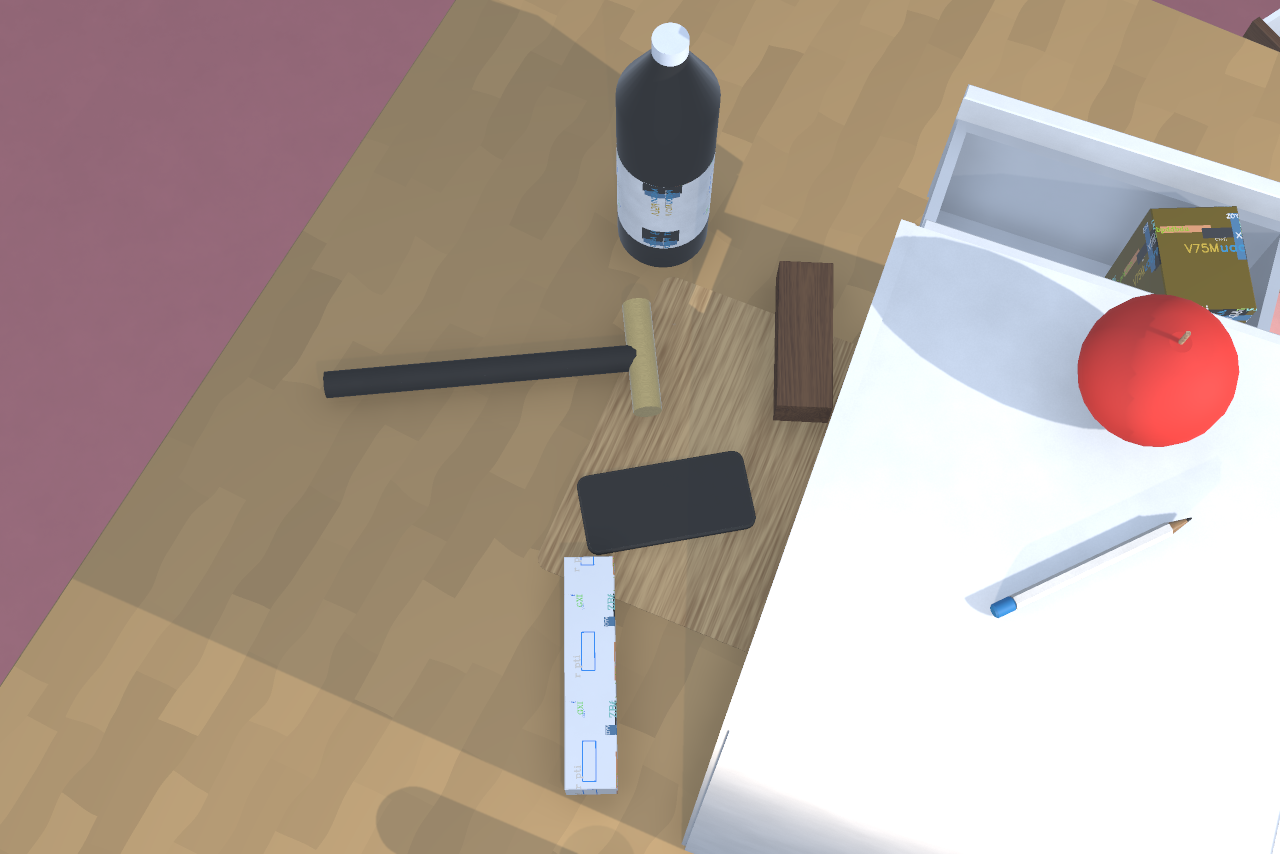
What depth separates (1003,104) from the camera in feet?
3.316

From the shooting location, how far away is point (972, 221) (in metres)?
1.131

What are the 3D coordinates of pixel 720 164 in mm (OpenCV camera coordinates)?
(80, -262, 1497)

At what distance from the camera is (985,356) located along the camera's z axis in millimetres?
774

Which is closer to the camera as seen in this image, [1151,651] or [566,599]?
[1151,651]

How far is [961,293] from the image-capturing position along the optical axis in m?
0.787

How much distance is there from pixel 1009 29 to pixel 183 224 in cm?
136.5

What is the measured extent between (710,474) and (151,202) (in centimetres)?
136.2

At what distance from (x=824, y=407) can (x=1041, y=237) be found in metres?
0.304

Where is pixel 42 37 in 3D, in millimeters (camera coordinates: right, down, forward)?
(-986, -643, 2479)

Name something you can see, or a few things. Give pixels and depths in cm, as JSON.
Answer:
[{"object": "box", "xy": [590, 676], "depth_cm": 127.8}, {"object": "phone", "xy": [665, 502], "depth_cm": 136.2}]

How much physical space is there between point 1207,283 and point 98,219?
1.864 metres

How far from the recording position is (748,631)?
1.329 m

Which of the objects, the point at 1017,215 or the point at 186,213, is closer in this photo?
the point at 1017,215

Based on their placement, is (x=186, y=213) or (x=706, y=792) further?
(x=186, y=213)

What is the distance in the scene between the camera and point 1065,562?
0.736 metres

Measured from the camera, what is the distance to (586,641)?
1.288m

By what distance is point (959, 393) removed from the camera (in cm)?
76.7
